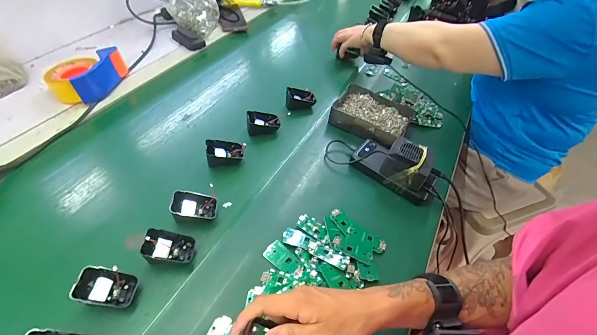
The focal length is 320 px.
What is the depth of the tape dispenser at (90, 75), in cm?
69.8
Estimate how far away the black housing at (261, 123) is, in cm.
66.7
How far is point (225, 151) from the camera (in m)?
0.579
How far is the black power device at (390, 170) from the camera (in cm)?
59.1
